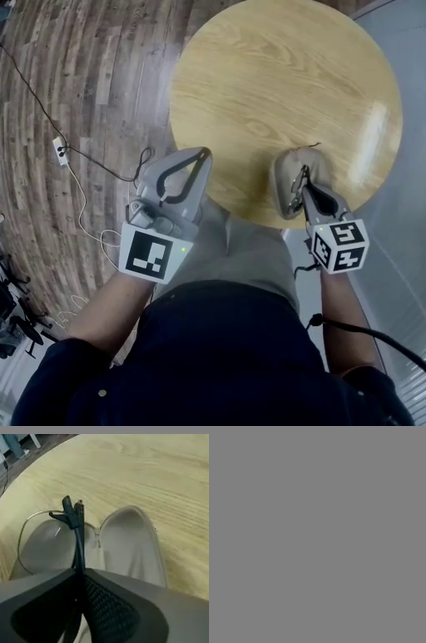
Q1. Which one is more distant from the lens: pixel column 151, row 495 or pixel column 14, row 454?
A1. pixel column 14, row 454

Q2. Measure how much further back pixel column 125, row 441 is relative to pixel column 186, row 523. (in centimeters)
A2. 11.1

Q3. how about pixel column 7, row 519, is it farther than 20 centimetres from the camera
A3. Yes

